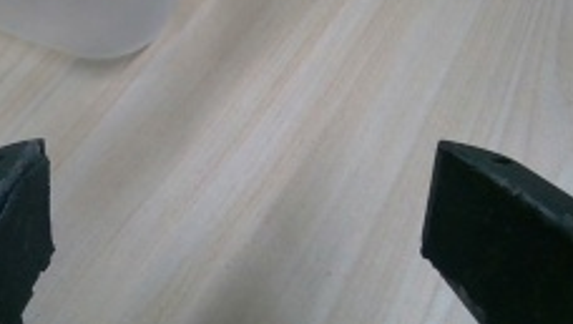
[request] How much further from the camera does the spot at pixel column 272, row 259 appear to be than the spot at pixel column 8, row 232 in centimetres? Number only.
[reply] 8.0
[request] Need to know if the spot at pixel column 121, row 275 is further from the camera than the spot at pixel column 483, row 297. Answer yes or no.
[reply] Yes
[request] From the camera, how far is the spot at pixel column 222, row 285 in centimetres? Number only.
[reply] 14.3
[request] Between the spot at pixel column 121, row 275 and the spot at pixel column 8, row 232, what's the distance in centimetres? Number only.
[reply] 7.1
[request] Where along the depth axis is the spot at pixel column 348, row 249, counting from the camera in centimetres? Number only.
[reply] 15.5
[request] How far is the spot at pixel column 157, row 209 from me, looking through this camera in centimetres? Number only.
[reply] 14.7
